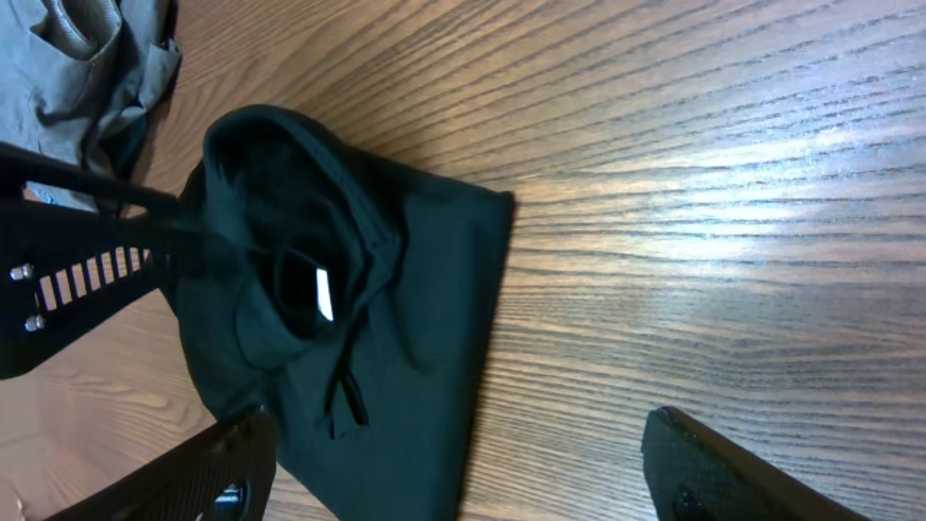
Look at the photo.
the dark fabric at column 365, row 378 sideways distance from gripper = left: 54 mm
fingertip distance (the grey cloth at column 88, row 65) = 437 mm
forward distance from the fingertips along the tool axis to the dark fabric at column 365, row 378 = 140 mm
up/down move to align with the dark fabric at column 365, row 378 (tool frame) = down: 100 mm
